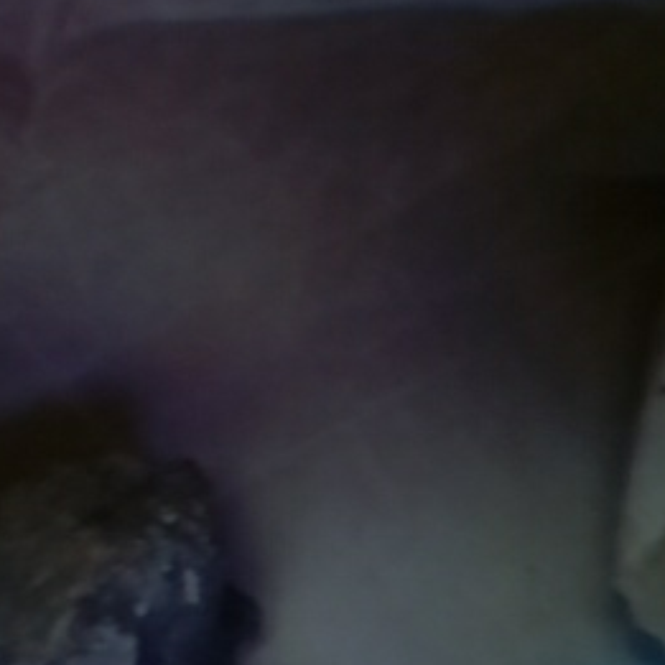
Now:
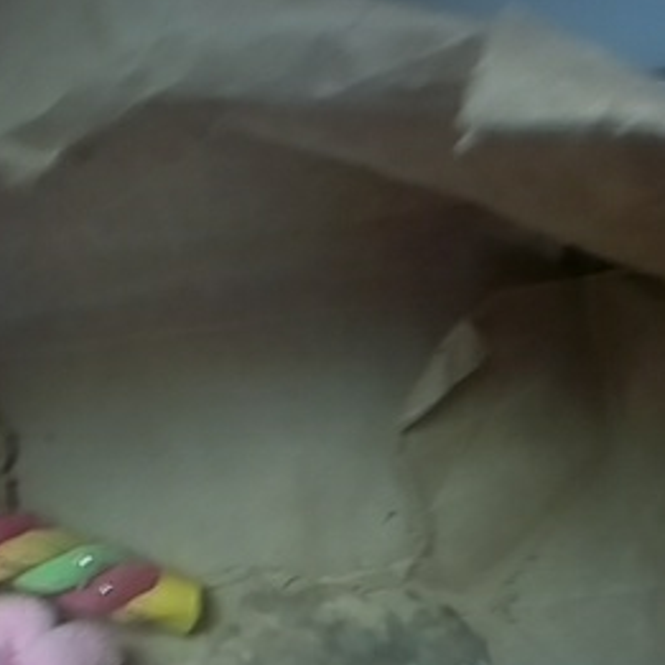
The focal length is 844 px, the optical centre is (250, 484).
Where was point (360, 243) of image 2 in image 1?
[409, 257]
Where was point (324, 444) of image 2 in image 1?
[478, 630]
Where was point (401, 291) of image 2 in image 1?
[505, 315]
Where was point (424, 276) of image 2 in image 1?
[532, 275]
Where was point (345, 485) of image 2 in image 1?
out of view
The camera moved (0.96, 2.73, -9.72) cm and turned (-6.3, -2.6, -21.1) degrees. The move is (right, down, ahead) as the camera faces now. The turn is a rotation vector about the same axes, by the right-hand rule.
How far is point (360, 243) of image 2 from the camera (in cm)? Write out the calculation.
Match in image 1: (409, 257)
Lens distortion: small
Corrected for the turn = (409, 257) rotated by (6.3, 2.6, 21.1) degrees = (546, 237)
Shift in x = 546 − 360 = 186 px
Pixels from centre = 546 − 250 = 296 px
Depth = (focal length × move right − pixels from centre × move ahead) ÷ shift = (844 × 0.96 − 296 × (-9.72)) ÷ 186 = (810.24 − (-2877.12)) ÷ 186 = 3687.36 ÷ 186 = 19.8 cm
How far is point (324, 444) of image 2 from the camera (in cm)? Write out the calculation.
Match in image 1: (478, 630)
Lens distortion: small
Corrected for the turn = (478, 630) rotated by (6.3, 2.6, 21.1) degrees = (463, 617)
Shift in y = 617 − 444 = 173 px
Pixels from centre = 617 − 484 = 133 px
Depth = (focal length × move down − pixels from centre × move ahead) ÷ shift = (844 × 2.73 − 133 × (-9.72)) ÷ 173 = (2304.12 − (-1292.76)) ÷ 173 = 3596.88 ÷ 173 = 20.8 cm
